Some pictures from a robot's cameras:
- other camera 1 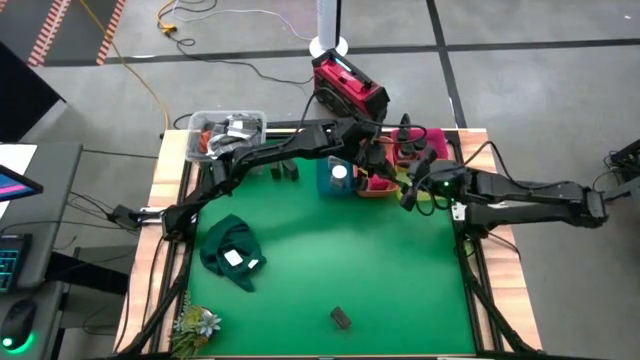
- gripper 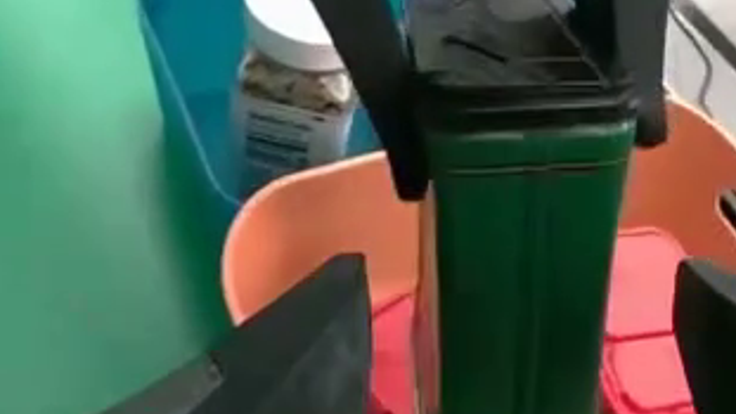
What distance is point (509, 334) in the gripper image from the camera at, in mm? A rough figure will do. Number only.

120

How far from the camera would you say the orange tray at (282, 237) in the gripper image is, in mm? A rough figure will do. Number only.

260

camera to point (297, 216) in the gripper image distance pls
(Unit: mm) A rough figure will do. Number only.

260

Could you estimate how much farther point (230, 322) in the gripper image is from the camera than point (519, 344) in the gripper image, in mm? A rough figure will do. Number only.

186

